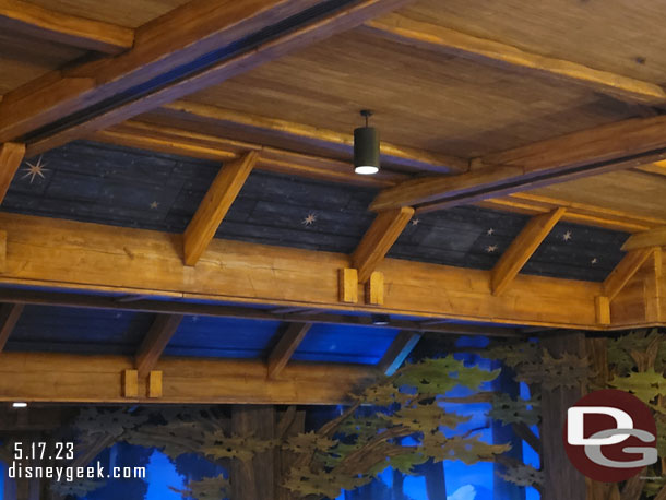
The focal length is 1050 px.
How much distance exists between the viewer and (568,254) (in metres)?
8.00

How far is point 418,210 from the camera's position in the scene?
6.55 m

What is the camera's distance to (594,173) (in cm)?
557

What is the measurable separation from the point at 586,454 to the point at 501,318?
1.53 meters

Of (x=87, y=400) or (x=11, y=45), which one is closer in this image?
(x=11, y=45)

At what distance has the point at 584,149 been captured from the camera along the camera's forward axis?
5.45m

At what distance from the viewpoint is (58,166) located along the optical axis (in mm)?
5434

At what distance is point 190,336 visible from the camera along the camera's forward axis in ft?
25.5

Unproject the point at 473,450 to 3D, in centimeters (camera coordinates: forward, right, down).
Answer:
(837, 112, 160)

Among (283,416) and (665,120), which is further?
(283,416)

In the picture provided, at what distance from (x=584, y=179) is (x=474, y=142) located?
1218mm

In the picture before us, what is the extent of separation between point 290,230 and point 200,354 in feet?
6.13

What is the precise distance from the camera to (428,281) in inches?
286

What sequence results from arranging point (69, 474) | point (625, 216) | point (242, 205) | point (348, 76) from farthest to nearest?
1. point (69, 474)
2. point (625, 216)
3. point (242, 205)
4. point (348, 76)

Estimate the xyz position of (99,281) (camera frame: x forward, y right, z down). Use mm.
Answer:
(5629, -1256, 168)

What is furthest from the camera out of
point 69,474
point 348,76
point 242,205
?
point 69,474

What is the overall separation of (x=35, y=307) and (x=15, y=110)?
248 centimetres

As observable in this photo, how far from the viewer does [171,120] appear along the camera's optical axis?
5.41 metres

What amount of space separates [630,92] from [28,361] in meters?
4.45

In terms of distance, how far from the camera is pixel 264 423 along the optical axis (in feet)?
27.6

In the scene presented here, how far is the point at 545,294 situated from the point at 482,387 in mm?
1394

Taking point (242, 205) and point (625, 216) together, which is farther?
point (625, 216)

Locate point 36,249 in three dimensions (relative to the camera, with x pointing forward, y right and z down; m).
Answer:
(5.47, -1.55, 0.00)
